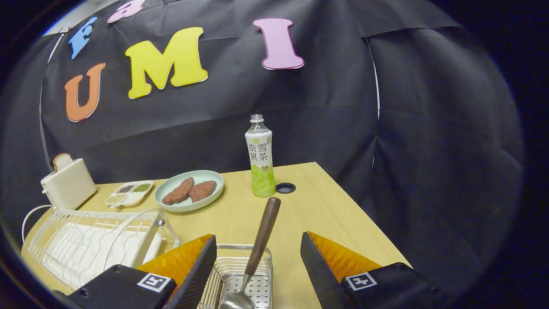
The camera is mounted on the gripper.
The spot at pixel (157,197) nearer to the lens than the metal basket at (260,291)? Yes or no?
no

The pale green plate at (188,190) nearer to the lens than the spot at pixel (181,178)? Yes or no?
yes

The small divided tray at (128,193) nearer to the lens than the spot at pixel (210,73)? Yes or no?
yes

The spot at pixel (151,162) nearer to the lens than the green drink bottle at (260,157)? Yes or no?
no

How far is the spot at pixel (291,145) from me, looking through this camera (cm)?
approx. 67.7 centimetres

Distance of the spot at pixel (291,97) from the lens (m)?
approx. 0.624 metres

